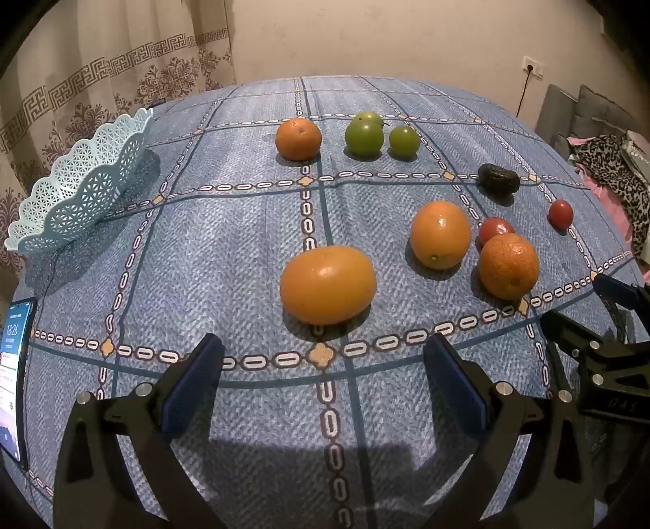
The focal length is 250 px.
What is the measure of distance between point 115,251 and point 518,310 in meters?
0.280

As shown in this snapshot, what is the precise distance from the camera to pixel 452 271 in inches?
5.26

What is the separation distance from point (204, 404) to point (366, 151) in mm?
210

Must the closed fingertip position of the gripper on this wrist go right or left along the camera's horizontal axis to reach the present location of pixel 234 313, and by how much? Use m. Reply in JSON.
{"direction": "left", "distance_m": 0.045}

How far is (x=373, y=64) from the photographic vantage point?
827mm

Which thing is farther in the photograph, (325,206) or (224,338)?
(325,206)

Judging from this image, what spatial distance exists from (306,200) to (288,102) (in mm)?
216

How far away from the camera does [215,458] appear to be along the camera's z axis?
0.079 meters

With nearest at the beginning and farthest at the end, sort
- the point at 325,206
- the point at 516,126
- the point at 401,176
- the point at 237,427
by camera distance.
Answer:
the point at 237,427 < the point at 325,206 < the point at 401,176 < the point at 516,126

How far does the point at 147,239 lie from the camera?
0.479 feet

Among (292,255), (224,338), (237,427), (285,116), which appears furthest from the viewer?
(285,116)

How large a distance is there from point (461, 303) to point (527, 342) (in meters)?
0.053

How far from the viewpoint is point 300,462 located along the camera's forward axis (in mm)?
81

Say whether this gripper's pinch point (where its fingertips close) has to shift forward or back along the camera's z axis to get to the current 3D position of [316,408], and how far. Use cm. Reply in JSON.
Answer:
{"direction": "back", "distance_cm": 3.5}

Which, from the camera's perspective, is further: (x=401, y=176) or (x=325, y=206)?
(x=401, y=176)

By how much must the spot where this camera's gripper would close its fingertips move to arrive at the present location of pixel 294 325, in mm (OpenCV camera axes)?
(-14, -7, -13)

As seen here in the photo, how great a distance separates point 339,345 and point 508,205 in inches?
7.51

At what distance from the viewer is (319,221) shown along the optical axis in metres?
0.157

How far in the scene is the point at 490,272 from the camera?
0.111m

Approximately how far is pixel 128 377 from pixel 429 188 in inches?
9.38

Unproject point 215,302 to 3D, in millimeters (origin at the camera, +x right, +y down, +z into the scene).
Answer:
(-57, 19, 124)

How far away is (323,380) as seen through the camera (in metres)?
0.103

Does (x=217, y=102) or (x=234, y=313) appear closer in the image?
(x=234, y=313)

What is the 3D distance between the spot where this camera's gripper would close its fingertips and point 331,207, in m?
0.082

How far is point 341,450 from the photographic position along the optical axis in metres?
0.084

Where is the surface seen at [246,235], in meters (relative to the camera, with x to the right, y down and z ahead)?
(-0.048, -0.020, 0.151)

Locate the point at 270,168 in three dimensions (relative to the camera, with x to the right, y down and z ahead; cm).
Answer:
(-4.3, -8.2, 19.3)
